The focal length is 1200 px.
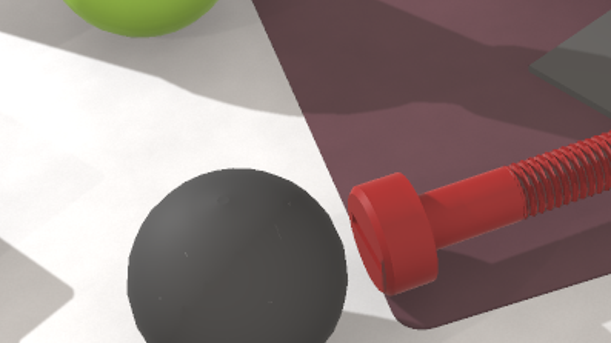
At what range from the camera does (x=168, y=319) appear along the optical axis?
0.34 meters

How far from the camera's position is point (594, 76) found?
0.47 m

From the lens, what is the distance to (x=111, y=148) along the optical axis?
47.0 cm

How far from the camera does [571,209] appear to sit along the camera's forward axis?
0.42 meters

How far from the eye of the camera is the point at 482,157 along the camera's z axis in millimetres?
444

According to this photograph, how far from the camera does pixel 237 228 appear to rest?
1.119 feet

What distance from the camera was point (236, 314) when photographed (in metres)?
0.34
